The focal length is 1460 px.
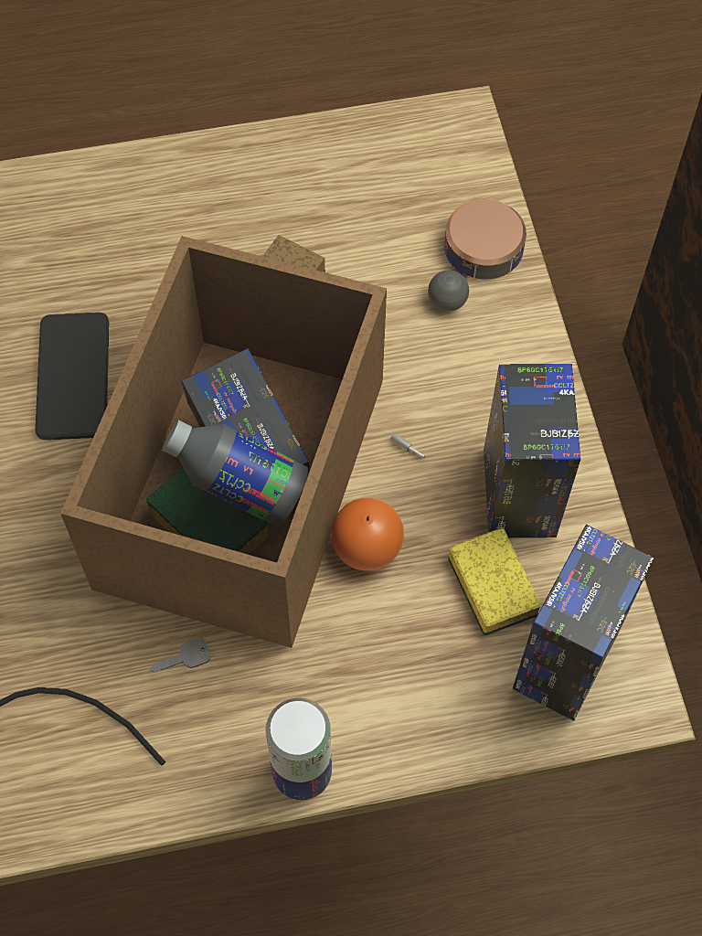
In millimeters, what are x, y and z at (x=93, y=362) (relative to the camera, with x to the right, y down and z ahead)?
(-263, -108, 1495)

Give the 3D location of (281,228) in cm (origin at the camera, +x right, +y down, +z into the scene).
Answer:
(-7.6, -25.9, 158.2)

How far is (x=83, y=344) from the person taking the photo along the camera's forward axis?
1505mm

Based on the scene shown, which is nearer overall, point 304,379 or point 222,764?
point 222,764

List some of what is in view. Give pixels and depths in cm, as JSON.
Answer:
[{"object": "bottle", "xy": [239, 469], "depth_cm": 125.7}, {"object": "can", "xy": [484, 239], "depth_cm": 153.4}]

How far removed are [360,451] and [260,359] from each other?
0.478 feet

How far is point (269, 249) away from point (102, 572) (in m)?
0.396

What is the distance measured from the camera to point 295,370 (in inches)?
58.96

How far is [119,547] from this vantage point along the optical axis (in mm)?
1267

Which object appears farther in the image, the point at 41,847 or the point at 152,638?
the point at 152,638

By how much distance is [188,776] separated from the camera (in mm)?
1309

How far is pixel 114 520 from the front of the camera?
1236 millimetres

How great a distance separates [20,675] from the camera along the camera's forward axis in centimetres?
135.2

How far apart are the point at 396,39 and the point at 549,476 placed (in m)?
1.495

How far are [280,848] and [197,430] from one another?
85.9cm

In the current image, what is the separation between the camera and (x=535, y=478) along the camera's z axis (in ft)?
4.270

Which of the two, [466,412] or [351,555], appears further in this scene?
[466,412]

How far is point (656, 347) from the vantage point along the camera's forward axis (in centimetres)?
212.8
